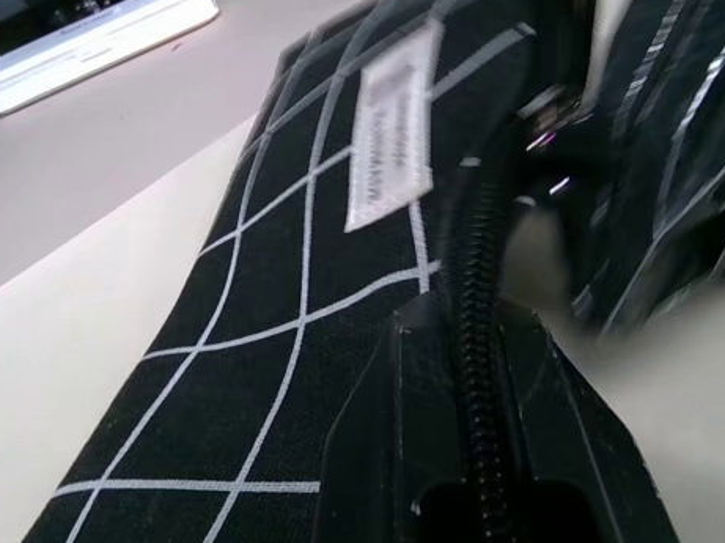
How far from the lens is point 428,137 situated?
13.4 centimetres

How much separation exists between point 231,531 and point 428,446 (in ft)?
0.20

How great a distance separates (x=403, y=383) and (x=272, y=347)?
0.241 feet

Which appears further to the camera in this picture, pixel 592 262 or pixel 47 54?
pixel 47 54

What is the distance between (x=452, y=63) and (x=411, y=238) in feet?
0.15

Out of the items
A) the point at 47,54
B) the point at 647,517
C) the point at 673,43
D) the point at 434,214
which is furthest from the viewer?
the point at 47,54

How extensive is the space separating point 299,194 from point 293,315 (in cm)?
4.0

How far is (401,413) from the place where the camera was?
0.213 ft

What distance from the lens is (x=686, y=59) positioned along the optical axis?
0.09 meters

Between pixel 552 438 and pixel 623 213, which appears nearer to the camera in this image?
pixel 552 438

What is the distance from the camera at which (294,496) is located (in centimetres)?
10.3

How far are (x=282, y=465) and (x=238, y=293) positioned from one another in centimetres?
6.1

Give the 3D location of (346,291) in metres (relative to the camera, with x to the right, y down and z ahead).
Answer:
(-0.003, 0.004, 0.129)

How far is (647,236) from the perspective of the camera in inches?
3.43

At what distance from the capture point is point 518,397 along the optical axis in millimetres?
67

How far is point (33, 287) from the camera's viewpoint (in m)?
0.27

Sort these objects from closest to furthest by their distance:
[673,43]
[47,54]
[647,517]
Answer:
1. [647,517]
2. [673,43]
3. [47,54]

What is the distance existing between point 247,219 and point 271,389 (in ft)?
0.22

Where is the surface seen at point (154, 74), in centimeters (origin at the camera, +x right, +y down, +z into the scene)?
(-16.1, -15.4, 49.2)

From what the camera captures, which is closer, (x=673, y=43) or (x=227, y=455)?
(x=673, y=43)

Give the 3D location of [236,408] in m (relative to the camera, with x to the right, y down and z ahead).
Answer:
(-0.026, 0.029, 0.131)

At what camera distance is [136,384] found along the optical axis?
16.3cm

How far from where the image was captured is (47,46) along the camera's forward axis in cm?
54.2
